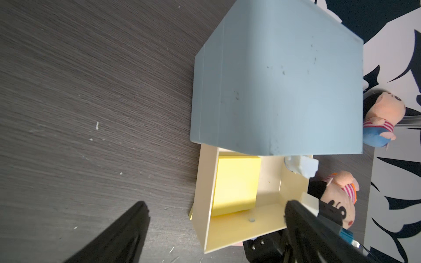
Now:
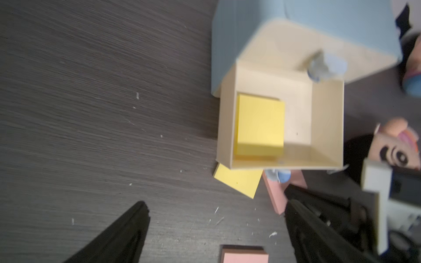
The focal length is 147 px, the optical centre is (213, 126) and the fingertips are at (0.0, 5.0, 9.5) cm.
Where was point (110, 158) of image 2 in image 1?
[52, 198]
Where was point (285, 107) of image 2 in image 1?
[261, 162]
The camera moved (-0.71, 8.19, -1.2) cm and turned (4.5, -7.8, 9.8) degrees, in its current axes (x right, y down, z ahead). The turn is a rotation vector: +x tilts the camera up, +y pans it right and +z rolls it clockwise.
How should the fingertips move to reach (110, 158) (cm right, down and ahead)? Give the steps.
In image 1: (52, 198)
Lens distortion: small
Corrected for the turn = (52, 198) rotated by (-4.5, 7.8, -9.8) degrees = (98, 226)
Disparity in y = 226 - 158 = 68 px
Pixels from centre = 226 - 126 = 100 px
Depth = (focal length * move down - pixels from centre * move ahead) / disparity = (147 * 8.19 - 100 * (-1.2)) / 68 = (1203.93 - (-120)) / 68 = 1323.93 / 68 = 19.5 cm
Right of the camera ≈ -13.8 cm
Down from the camera ≈ 3.9 cm
From the fingertips = (right, down, depth) - fingertips = (-13.8, 3.9, 19.5) - (0.0, 5.0, 9.5) = (-13.8, -1.1, 10.0) cm
Would closing now pinch that exact spot? no
